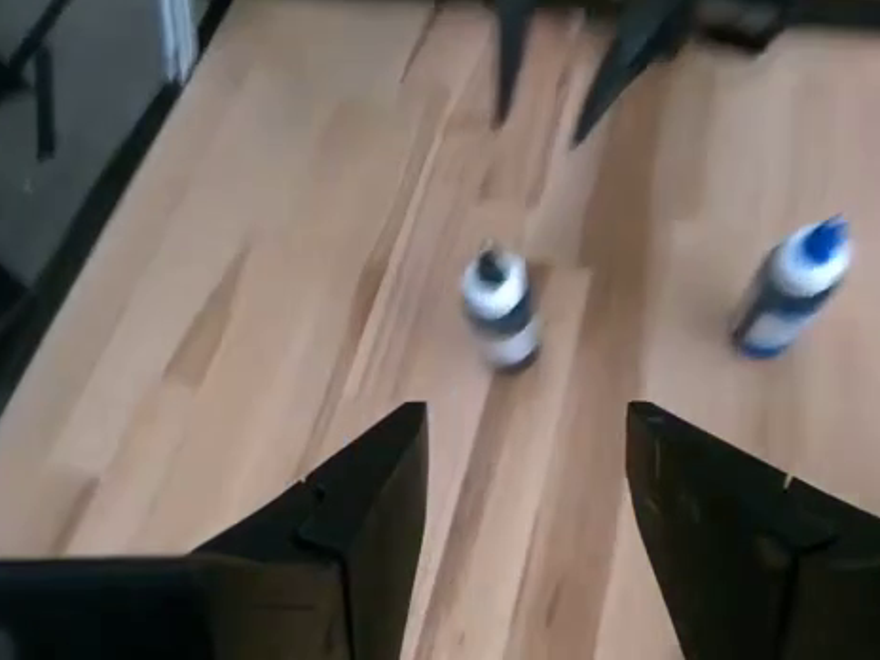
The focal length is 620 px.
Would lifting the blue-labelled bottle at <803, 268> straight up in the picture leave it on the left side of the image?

no

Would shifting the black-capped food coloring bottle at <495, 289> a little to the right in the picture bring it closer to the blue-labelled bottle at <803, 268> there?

yes

